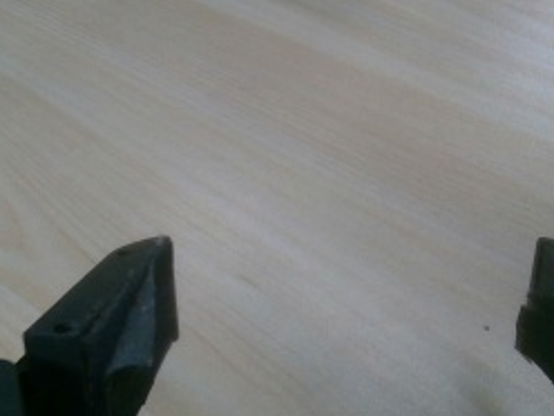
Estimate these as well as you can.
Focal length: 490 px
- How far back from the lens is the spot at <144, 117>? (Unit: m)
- 0.195 m
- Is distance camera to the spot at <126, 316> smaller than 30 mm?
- nope
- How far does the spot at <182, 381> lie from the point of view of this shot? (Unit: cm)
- 13.4 cm
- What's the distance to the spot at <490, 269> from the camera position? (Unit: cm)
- 13.8 cm
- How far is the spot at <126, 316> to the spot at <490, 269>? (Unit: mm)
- 106 mm
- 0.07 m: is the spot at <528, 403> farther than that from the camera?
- yep
